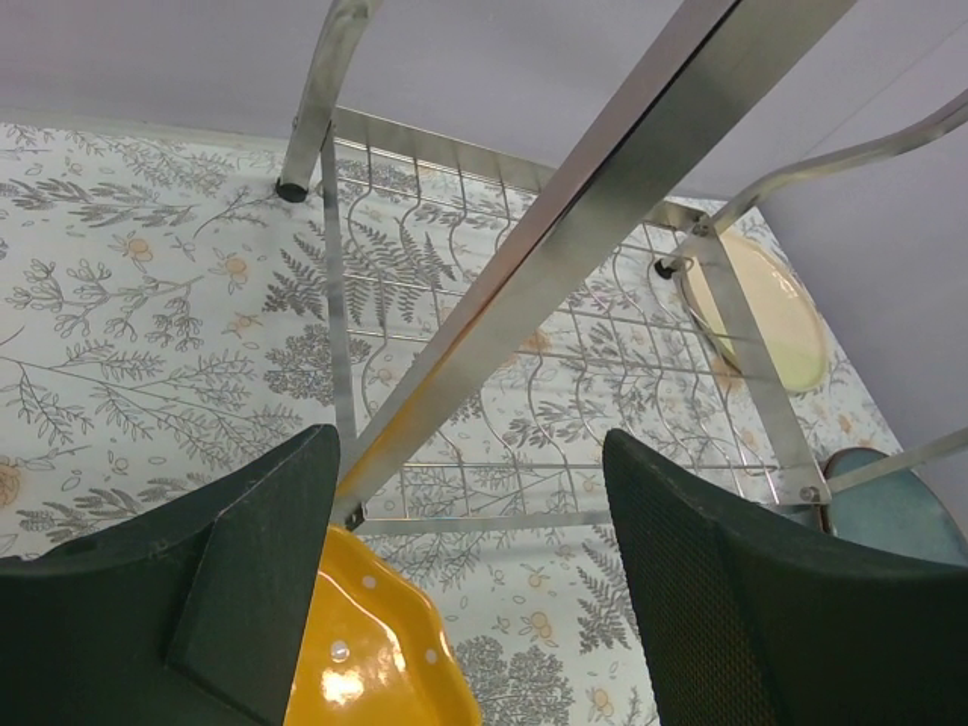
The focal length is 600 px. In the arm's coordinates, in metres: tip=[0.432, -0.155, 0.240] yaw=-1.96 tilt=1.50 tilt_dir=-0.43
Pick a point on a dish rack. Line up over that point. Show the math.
Dish rack: pixel (583, 248)
Going straight down, the gripper lands at: (280, 613)
Offset right in the image ≈ 0.003 m
Offset up in the image ≈ 0.024 m
Image right, in the arm's axes = (cos(yaw), sin(yaw)) = (cos(-1.96), sin(-1.96)) = (-0.379, -0.925)
Image up, in the arm's axes = (-sin(yaw), cos(yaw)) = (0.925, -0.379)
Move = offset right × image right + offset up × image up = 0.003 × (-0.379, -0.925) + 0.024 × (0.925, -0.379) = (0.021, -0.012) m
New position = tip + move = (0.432, -0.155) + (0.021, -0.012) = (0.453, -0.167) m
Distance to move = √(0.021² + (-0.012)²) = 0.024 m
Already lined up (within 0.02 m)? 0.024 ≥ 0.02, so no
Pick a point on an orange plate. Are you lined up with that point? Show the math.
Orange plate: pixel (378, 664)
Going straight down, the gripper lands at: (280, 613)
Offset right in the image ≈ 0.034 m
Offset up in the image ≈ -0.029 m
Image right, in the arm's axes = (cos(yaw), sin(yaw)) = (cos(-1.96), sin(-1.96)) = (-0.379, -0.925)
Image up, in the arm's axes = (-sin(yaw), cos(yaw)) = (0.925, -0.379)
Move = offset right × image right + offset up × image up = 0.034 × (-0.379, -0.925) + (-0.029) × (0.925, -0.379) = (-0.040, -0.020) m
New position = tip + move = (0.432, -0.155) + (-0.040, -0.020) = (0.392, -0.175) m
Distance to move = √((-0.040)² + (-0.020)²) = 0.045 m
Lined up (within 0.02 m)? 0.045 ≥ 0.02, so no
